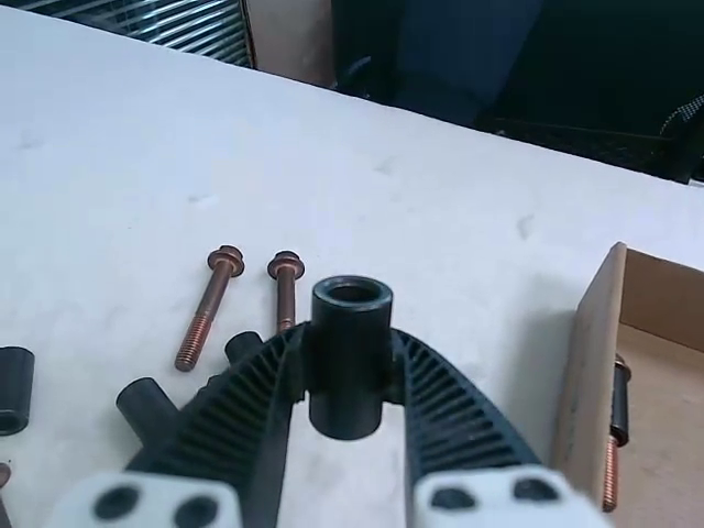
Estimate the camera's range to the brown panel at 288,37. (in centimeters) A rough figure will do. The depth is 162 centimeters.
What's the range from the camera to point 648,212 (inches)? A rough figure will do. 14 inches.
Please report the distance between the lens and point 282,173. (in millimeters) About 352 millimeters from the camera.
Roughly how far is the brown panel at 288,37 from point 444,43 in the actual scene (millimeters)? Straight line: 1232 millimeters.
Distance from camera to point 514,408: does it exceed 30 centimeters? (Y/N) N
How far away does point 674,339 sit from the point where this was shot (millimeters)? 273 millimeters or so.
